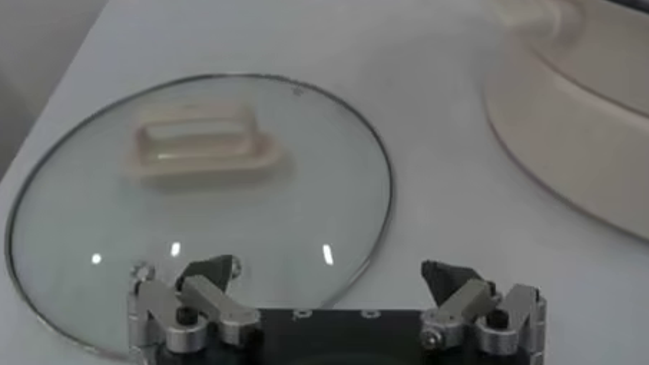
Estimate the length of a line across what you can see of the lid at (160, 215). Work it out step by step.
Physical size ~ 26.8 cm
Endpoints: (7, 254), (387, 159)
Size in pixels = sqrt((387 - 7)**2 + (254 - 159)**2) = 392 px
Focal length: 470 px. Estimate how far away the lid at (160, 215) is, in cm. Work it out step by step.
Distance from the camera = focal length * physical size / size in pixels = 470 * 26.8 / 392 = 32.1 cm
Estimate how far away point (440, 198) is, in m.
0.330
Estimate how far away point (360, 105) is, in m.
0.412
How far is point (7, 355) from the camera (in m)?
0.260
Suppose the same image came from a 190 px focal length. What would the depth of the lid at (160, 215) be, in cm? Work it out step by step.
Distance from the camera = focal length * physical size / size in pixels = 190 * 26.8 / 392 = 13.0 cm
